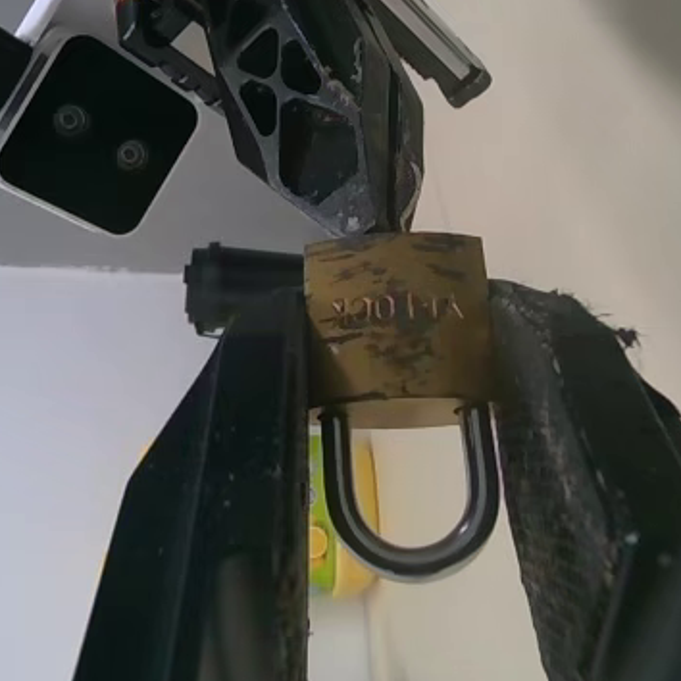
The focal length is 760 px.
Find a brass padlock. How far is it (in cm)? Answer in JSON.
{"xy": [399, 312], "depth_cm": 9.2}
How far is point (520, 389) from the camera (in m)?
0.083
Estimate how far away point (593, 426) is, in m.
0.066
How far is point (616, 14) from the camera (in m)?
0.296
